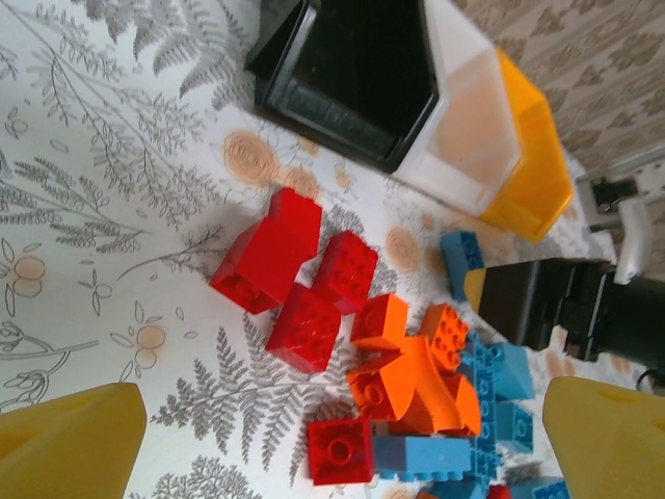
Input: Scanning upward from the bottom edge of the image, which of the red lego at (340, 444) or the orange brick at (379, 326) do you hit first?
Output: the red lego
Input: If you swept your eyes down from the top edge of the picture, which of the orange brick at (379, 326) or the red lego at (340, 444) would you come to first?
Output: the orange brick
